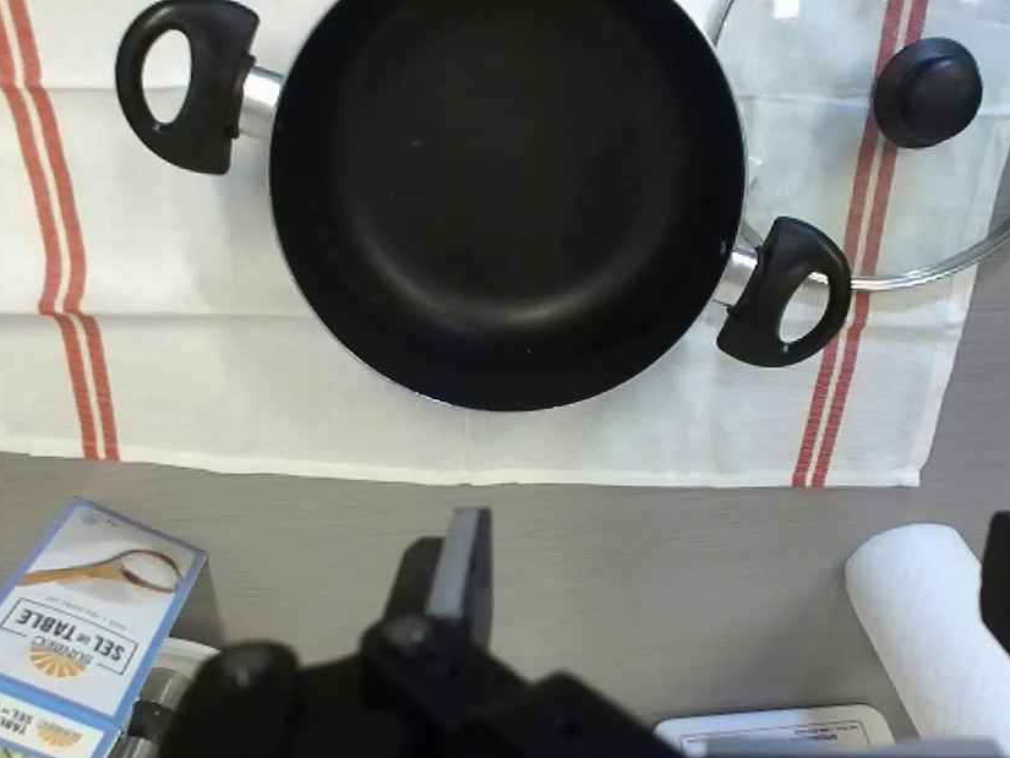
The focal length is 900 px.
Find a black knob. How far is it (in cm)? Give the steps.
Location: (931, 77)
Opposite edges: (904, 48), (949, 138)
Size in pixels = sqrt((949 - 904)**2 + (138 - 48)**2) = 101 px
Real size ~ 5.6 cm
Depth = focal length * real size / size in pixels = 900 * 5.6 / 101 = 49.9 cm
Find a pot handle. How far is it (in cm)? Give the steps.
Location: (800, 252)
Opposite edges: (763, 365), (826, 236)
Size in pixels = sqrt((826 - 763)**2 + (365 - 236)**2) = 144 px
Real size ~ 7.6 cm
Depth = focal length * real size / size in pixels = 900 * 7.6 / 144 = 47.5 cm
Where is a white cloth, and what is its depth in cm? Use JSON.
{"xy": [152, 353], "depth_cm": 59.1}
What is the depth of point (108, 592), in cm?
60.0
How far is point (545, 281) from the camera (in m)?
0.59
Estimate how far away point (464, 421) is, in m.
0.63
